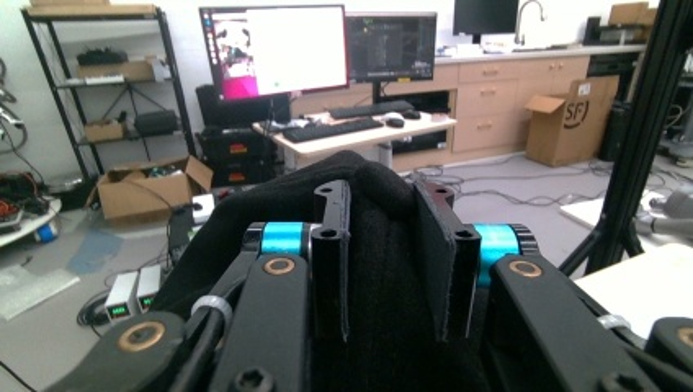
measured depth of the surface at column 626, row 51 = 3.16 m.
depth to the surface at column 249, row 151 = 2.57 m.
shallower of the surface at column 210, row 97 and the surface at column 69, row 234 = The surface at column 69, row 234.
sensor-to-surface at column 26, row 211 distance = 2.06 m.
viewer distance to the surface at column 2, row 118 = 2.22 m.
the surface at column 136, row 72 camera distance = 2.35 m.
